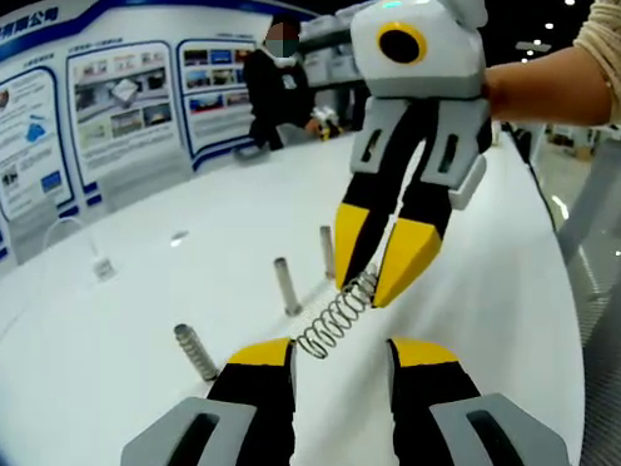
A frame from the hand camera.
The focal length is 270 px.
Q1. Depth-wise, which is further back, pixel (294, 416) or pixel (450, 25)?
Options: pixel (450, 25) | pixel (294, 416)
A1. pixel (294, 416)

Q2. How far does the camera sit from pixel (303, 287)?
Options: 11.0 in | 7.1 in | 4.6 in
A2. 11.0 in

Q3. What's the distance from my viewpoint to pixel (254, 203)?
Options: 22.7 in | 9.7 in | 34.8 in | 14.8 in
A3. 22.7 in

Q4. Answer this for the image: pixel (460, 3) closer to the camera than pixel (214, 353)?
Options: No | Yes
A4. Yes

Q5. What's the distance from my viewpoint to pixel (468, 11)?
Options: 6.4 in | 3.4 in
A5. 3.4 in

